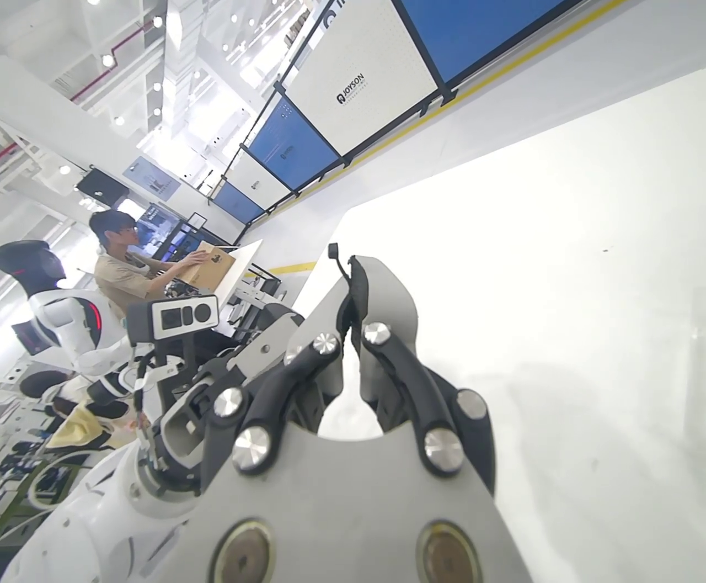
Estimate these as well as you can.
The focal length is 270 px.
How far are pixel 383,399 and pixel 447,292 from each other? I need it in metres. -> Around 0.273 metres, point to point.
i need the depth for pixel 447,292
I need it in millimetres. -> Approximately 334 millimetres.
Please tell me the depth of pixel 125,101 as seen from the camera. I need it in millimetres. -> Depth: 3972 millimetres.
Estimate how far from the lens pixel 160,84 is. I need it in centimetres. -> It's about 422.5 centimetres away.
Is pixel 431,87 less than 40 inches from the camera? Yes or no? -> No.
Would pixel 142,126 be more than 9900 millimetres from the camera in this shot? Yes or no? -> No.
